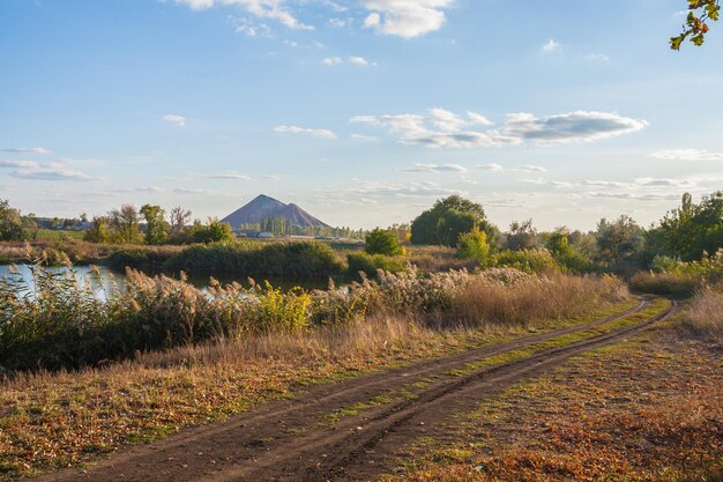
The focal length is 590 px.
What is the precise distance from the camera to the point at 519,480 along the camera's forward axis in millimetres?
5773

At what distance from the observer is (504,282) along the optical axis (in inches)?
886

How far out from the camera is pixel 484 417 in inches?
327

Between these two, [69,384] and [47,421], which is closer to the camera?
[47,421]

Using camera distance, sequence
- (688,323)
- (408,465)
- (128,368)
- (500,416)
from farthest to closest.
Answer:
(688,323) > (128,368) > (500,416) > (408,465)

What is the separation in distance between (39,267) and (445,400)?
10.1 meters

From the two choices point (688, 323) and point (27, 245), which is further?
point (688, 323)

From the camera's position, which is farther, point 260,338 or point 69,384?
point 260,338

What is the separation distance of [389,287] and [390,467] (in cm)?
1233

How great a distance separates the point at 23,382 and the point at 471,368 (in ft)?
26.1

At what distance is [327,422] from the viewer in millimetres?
7961

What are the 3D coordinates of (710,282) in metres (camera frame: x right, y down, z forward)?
(17.42, 2.07, 29.44)

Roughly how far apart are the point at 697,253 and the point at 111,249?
52.7m

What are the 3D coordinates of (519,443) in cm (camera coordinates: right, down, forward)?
(190, 244, 713)

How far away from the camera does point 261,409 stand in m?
8.50

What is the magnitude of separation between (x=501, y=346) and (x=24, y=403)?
10.2m

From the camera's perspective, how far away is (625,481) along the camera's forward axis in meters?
5.75

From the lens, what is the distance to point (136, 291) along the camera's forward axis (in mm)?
14086

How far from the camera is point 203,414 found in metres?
8.09

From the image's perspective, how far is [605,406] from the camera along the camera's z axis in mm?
8945

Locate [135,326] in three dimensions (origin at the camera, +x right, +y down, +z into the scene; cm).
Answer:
(-520, 197, 1361)

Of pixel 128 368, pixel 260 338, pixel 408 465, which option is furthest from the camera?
pixel 260 338

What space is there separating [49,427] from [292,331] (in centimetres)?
768
